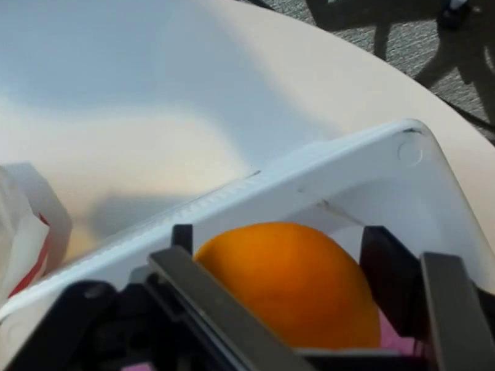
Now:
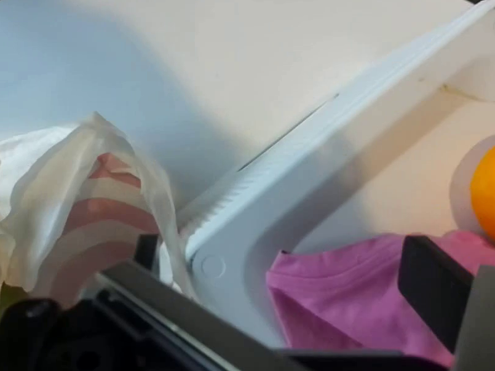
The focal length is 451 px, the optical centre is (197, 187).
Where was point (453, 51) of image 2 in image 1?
[344, 167]
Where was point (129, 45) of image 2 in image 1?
[78, 71]
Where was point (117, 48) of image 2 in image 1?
[66, 71]
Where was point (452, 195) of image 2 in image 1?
hidden
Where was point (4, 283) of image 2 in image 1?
out of view
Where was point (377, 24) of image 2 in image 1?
[335, 106]
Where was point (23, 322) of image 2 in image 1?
on the gripper
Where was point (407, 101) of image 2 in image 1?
[280, 209]
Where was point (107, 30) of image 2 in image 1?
[60, 52]
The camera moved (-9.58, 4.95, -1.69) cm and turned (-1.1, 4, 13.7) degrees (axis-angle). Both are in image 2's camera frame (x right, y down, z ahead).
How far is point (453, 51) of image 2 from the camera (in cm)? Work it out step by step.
In image 1: (344, 167)
Lens distortion: small
Without the rotation = (344, 167) rotated by (1.1, -4, -13.7) degrees = (301, 129)
Shift in x = 301 - 453 = -152 px
Pixels from centre = 301 - 197 = 104 px
Depth = (focal length * move right - pixels from centre * move ahead) / shift = (451 * (-9.58) - 104 * (-1.69)) / (-152) = (-4320.58 - (-175.76)) / (-152) = -4144.82 / (-152) = 27.3 cm
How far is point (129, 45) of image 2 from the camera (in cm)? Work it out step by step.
In image 1: (78, 71)
Lens distortion: small
Without the rotation = (78, 71) rotated by (1.1, -4, -13.7) degrees = (17, 95)
Shift in x = 17 - 129 = -112 px
Pixels from centre = 17 - 197 = -180 px
Depth = (focal length * move right - pixels from centre * move ahead) / shift = (451 * (-9.58) - (-180) * (-1.69)) / (-112) = (-4320.58 - 304.2) / (-112) = -4624.78 / (-112) = 41.3 cm
